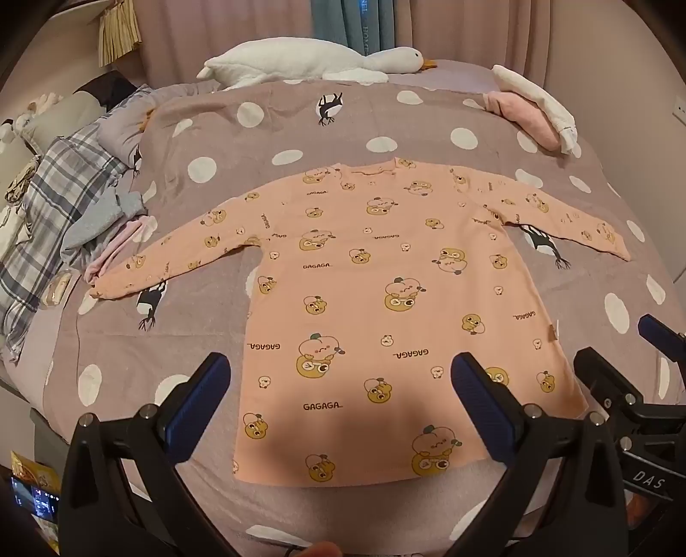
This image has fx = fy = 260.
Measure how far the spot at pixel <499, 242> and the spot at pixel <296, 235> are from each other. Report lengths in centimeters. Number only. 28.8
Judge whether the spot at pixel <478, 372> lies more than 16 centimetres away from the camera. Answer yes or no. no
Not the pixel distance, the real one: how far is the spot at pixel <478, 372> from the spot at pixel <310, 217>, in centimeters? Number only. 33.6
